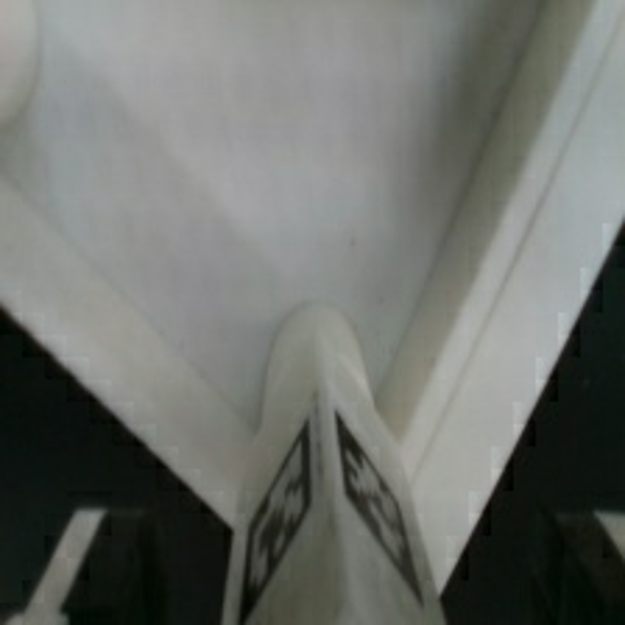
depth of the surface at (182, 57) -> 0.131 meters
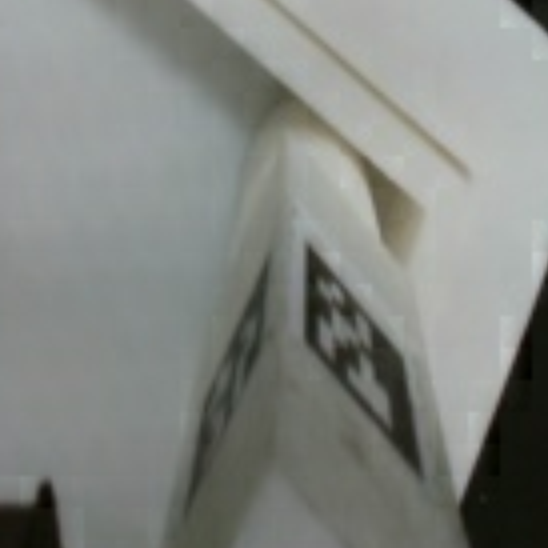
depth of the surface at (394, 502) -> 0.077 meters
